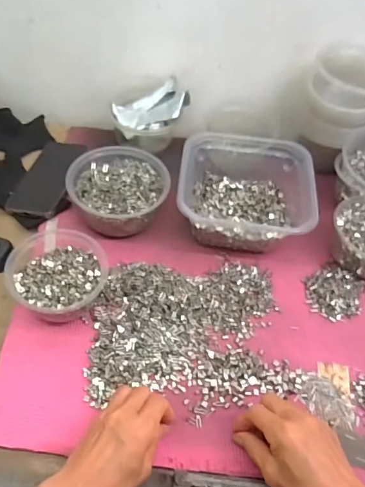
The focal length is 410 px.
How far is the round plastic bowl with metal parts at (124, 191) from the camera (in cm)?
56.7
